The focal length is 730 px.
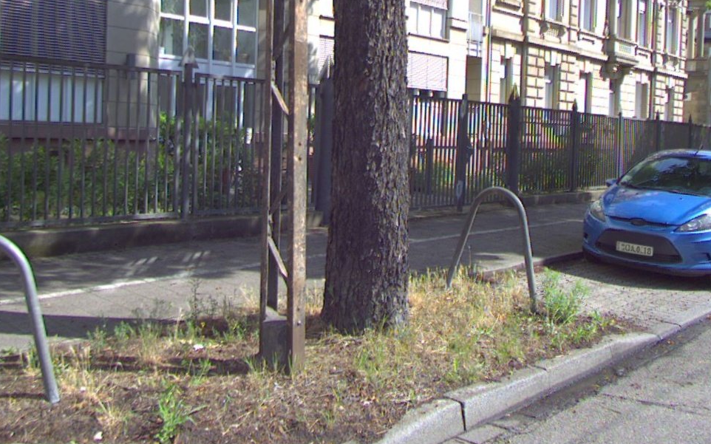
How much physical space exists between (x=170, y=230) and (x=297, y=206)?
477 centimetres

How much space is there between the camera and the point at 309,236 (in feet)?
13.8

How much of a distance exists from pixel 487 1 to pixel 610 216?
55.4ft

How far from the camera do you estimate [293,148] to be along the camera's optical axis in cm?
411

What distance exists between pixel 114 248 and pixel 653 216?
602 centimetres

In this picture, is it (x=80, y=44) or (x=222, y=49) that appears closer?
(x=80, y=44)

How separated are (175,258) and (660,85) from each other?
33.3 m

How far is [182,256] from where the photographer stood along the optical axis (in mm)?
7723

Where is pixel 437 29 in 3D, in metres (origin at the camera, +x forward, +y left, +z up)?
(22.59, -2.53, 5.74)

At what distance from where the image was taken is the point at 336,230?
4.97 meters

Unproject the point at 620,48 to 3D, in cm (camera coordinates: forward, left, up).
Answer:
(3154, -1116, 708)

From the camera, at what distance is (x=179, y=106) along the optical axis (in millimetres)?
8576

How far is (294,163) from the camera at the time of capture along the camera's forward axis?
13.4 ft

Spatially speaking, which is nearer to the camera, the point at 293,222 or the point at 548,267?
the point at 293,222

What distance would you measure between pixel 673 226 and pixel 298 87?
5.82 metres

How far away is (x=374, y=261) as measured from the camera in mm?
7928

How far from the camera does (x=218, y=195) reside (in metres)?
11.8

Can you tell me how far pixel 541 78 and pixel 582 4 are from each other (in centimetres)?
462

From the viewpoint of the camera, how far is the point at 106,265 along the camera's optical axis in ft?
22.9

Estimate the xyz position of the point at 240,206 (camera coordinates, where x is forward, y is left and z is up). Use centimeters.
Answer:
(948, 151, 19)

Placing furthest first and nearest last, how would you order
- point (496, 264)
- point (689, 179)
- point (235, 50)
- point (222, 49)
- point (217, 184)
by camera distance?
point (222, 49) → point (235, 50) → point (217, 184) → point (689, 179) → point (496, 264)

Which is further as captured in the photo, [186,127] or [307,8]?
[186,127]

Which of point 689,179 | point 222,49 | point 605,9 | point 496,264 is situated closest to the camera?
point 496,264
